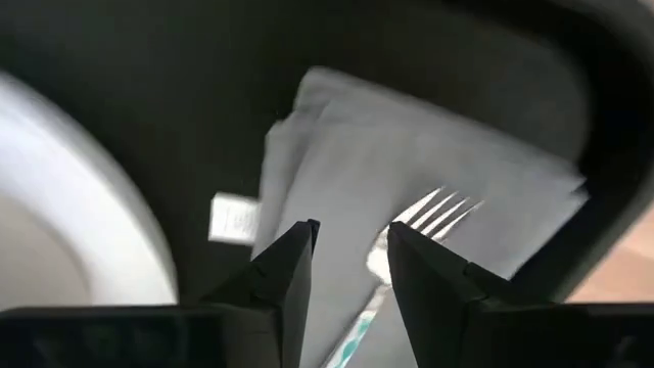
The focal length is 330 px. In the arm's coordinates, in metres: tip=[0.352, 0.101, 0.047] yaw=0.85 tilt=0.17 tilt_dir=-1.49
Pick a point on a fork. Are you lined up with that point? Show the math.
Fork: at (436, 214)
Where the gripper would land: (360, 180)
Gap right in the picture ≈ 0.036 m
Gap up in the picture ≈ -0.017 m
Picture right, in the arm's axes = (cos(yaw), sin(yaw)) = (cos(0.85), sin(0.85)) = (0.660, 0.751)
Picture up, in the arm's axes = (-sin(yaw), cos(yaw)) = (-0.751, 0.660)
Move = gap right × picture right + gap up × picture up = 0.036 × (0.660, 0.751) + (-0.017) × (-0.751, 0.660) = (0.037, 0.016) m
Target = tip + move = (0.352, 0.101) + (0.037, 0.016) = (0.389, 0.117) m
Length of the move = √(0.037² + 0.016²) = 0.040 m
Lined up (within 0.02 m)? 0.040 ≥ 0.02, so no
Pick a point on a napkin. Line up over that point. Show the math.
Napkin: at (366, 147)
Where the gripper would land: (360, 180)
Gap right in the picture ≈ 0.002 m
Gap up in the picture ≈ 0.015 m
Picture right, in the arm's axes = (cos(yaw), sin(yaw)) = (cos(0.85), sin(0.85)) = (0.660, 0.751)
Picture up, in the arm's axes = (-sin(yaw), cos(yaw)) = (-0.751, 0.660)
Move = gap right × picture right + gap up × picture up = 0.002 × (0.660, 0.751) + 0.015 × (-0.751, 0.660) = (-0.010, 0.011) m
Target = tip + move = (0.352, 0.101) + (-0.010, 0.011) = (0.342, 0.112) m
Length of the move = √((-0.010)² + 0.011²) = 0.015 m
Already lined up (within 0.02 m)? 0.015 < 0.02, so yes
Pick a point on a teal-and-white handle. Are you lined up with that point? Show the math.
Teal-and-white handle: at (345, 348)
Where the gripper would land: (360, 180)
Gap right in the picture ≈ -0.003 m
Gap up in the picture ≈ -0.117 m
Picture right, in the arm's axes = (cos(yaw), sin(yaw)) = (cos(0.85), sin(0.85)) = (0.660, 0.751)
Picture up, in the arm's axes = (-sin(yaw), cos(yaw)) = (-0.751, 0.660)
Move = gap right × picture right + gap up × picture up = -0.003 × (0.660, 0.751) + (-0.117) × (-0.751, 0.660) = (0.086, -0.079) m
Target = tip + move = (0.352, 0.101) + (0.086, -0.079) = (0.438, 0.022) m
Length of the move = √(0.086² + (-0.079)²) = 0.117 m
Lined up (within 0.02 m)? 0.117 ≥ 0.02, so no
